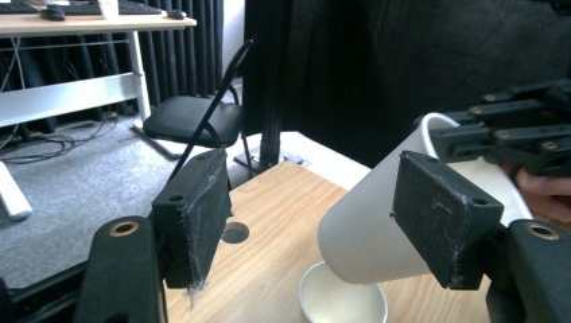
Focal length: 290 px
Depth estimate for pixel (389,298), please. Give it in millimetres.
415 millimetres
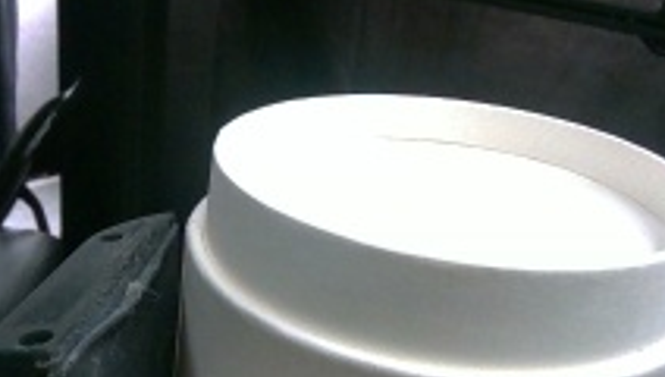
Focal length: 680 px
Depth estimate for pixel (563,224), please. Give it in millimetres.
86 millimetres
